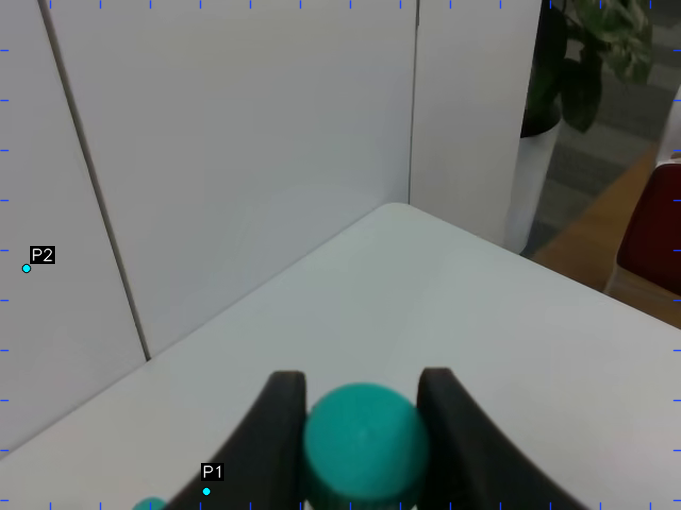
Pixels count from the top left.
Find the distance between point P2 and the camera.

417 millimetres

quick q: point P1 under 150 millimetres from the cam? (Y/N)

Y

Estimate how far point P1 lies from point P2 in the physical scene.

391 millimetres

